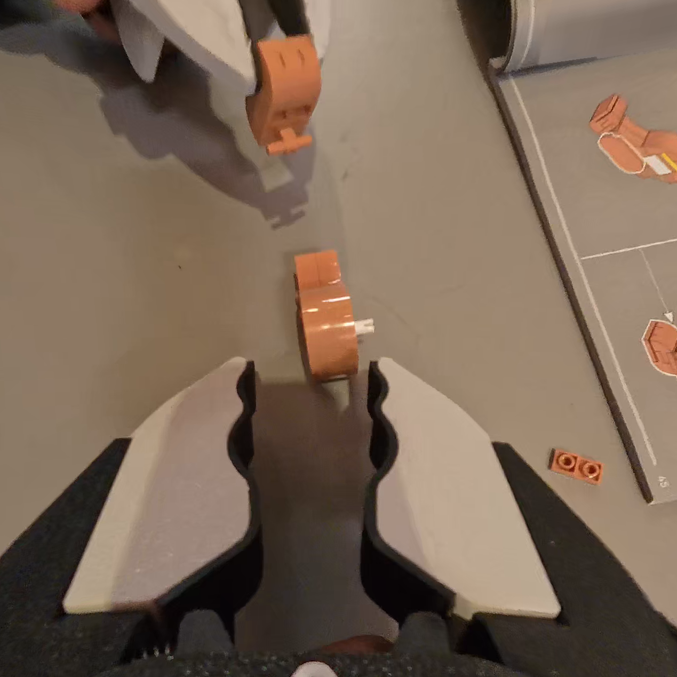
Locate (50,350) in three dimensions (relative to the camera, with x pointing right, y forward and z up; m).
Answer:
(-0.121, 0.173, -0.006)

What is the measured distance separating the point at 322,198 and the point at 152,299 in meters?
0.086

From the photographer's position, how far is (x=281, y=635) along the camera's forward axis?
0.136 metres

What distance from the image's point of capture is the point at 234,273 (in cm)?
18.6

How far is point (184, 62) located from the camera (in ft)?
0.742

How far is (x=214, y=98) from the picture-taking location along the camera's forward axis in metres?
0.218

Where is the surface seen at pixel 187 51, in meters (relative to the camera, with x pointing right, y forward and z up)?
(-0.042, 0.125, 0.076)

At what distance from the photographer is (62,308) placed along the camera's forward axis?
17.9 cm

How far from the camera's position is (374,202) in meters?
0.198

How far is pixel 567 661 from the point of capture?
53 millimetres

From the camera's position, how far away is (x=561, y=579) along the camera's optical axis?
64 mm

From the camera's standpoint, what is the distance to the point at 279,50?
125mm

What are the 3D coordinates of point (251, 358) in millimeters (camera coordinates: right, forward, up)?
(-36, 172, -10)
